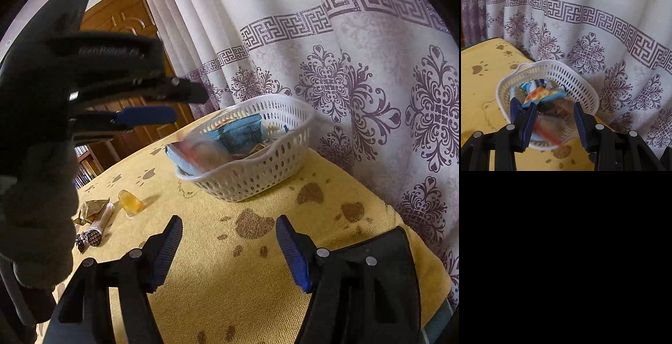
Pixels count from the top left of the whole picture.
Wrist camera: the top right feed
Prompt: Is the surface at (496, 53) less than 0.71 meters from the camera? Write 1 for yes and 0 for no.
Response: 1

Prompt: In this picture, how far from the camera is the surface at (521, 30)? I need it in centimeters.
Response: ~46.9 centimeters.

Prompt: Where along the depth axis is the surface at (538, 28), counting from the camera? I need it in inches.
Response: ~14.4 inches.

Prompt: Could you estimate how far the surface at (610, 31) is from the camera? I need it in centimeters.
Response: ~26.5 centimeters.

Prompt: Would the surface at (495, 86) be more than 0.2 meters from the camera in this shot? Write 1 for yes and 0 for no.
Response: 1

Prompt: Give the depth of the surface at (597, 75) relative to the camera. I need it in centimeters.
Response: ~35.1 centimeters.

